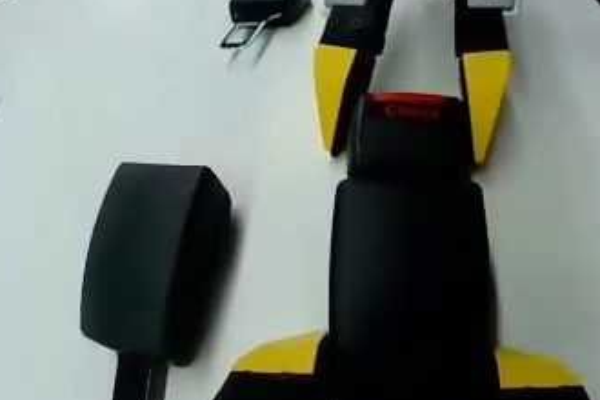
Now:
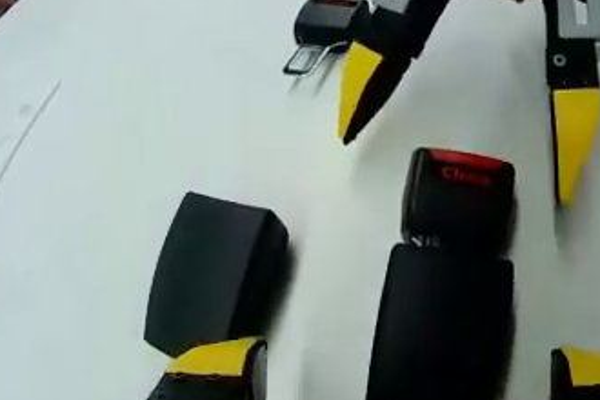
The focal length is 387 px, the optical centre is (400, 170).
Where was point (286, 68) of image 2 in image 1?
[223, 43]
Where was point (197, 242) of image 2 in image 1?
[131, 214]
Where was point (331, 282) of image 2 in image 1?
[281, 246]
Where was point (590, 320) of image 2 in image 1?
[574, 256]
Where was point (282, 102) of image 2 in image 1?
[222, 78]
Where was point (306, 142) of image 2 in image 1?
[246, 111]
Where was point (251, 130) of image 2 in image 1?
[189, 107]
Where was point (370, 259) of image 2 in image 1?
[320, 216]
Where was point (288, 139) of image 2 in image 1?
[226, 110]
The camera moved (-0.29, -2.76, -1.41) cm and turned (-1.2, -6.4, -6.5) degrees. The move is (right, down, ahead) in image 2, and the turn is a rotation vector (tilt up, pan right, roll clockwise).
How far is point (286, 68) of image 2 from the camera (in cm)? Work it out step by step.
In image 1: (223, 43)
Lens distortion: too large to triangulate
Estimated depth ~ 24.8 cm
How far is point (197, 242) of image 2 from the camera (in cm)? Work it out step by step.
In image 1: (131, 214)
Lens distortion: too large to triangulate
Estimated depth ~ 14.2 cm
